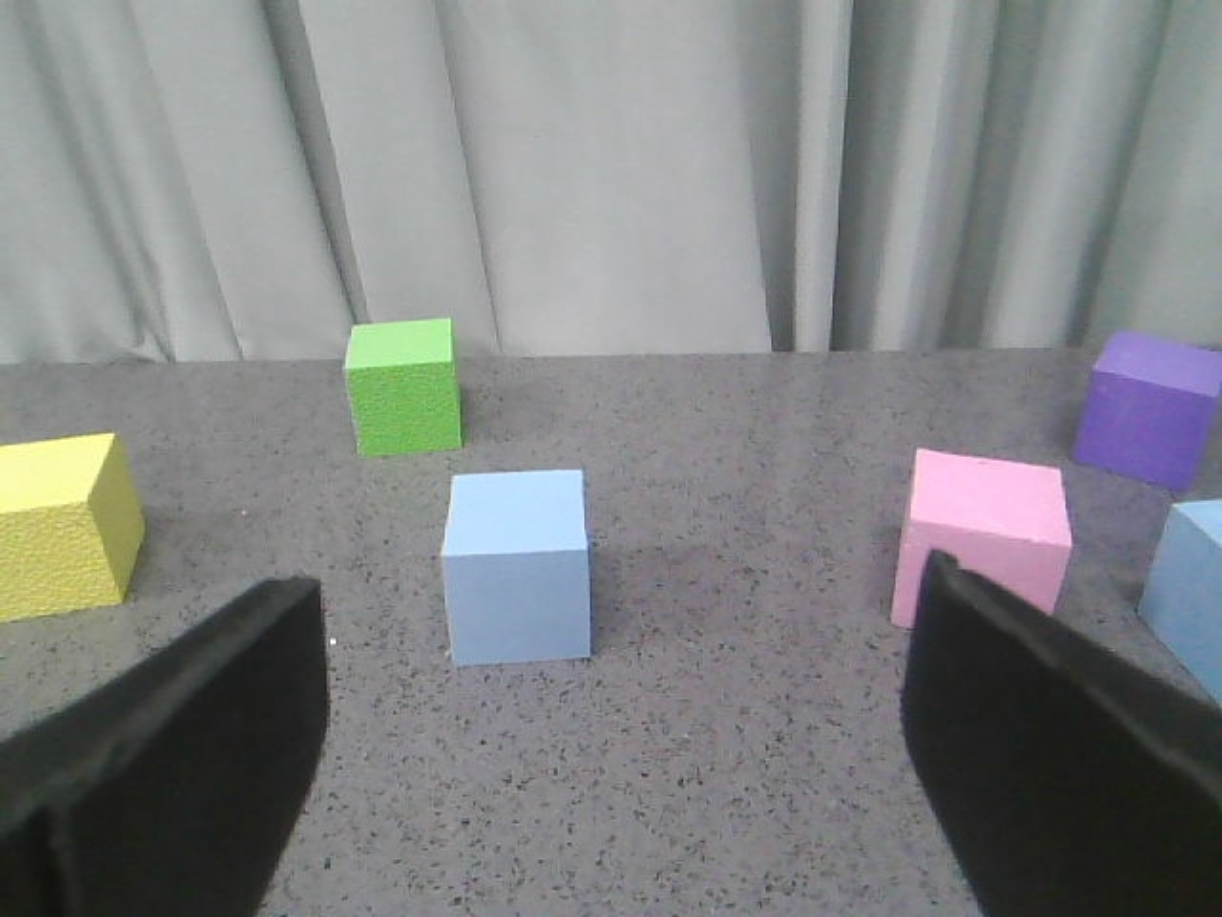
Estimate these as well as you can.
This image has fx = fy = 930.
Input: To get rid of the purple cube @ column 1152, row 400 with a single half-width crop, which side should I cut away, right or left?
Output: right
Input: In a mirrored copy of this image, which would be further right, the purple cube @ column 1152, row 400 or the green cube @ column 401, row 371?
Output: the green cube
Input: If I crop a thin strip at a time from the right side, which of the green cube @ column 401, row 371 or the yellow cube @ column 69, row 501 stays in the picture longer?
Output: the yellow cube
